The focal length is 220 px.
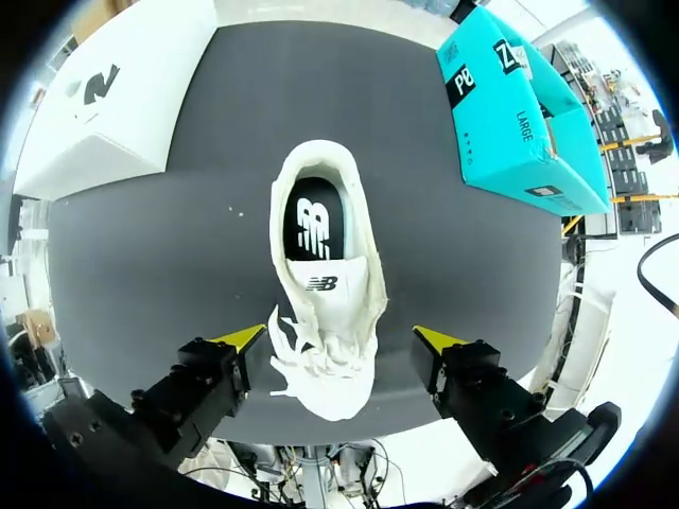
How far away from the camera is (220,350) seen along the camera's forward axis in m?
0.073

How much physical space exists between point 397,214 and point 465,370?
22.0cm

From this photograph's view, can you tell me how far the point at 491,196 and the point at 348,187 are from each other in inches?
10.80

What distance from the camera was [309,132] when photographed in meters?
0.241

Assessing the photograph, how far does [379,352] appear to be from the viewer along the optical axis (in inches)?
10.42

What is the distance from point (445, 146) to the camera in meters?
0.276

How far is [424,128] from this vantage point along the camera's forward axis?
0.884ft

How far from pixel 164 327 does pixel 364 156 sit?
0.336 metres

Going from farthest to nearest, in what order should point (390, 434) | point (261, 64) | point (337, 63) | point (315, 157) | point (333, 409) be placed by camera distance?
point (390, 434), point (337, 63), point (261, 64), point (333, 409), point (315, 157)

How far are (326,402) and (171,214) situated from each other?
278mm

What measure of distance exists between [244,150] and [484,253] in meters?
0.359

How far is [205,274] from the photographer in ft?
0.733

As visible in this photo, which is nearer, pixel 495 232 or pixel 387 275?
pixel 387 275

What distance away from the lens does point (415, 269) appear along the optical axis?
0.270 m

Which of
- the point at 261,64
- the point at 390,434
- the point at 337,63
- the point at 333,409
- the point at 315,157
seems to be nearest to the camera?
the point at 315,157

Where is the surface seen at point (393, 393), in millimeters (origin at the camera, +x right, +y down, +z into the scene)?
(75, 208, 272)

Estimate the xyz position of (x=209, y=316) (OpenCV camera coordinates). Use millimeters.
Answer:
(-156, 78, 225)

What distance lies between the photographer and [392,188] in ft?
0.858

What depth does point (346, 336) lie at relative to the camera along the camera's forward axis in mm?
163

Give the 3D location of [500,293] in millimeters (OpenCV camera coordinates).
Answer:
(267, 72, 304)

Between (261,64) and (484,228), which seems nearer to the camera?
(261,64)

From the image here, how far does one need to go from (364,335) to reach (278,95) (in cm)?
28.9

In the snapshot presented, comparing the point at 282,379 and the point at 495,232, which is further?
the point at 495,232
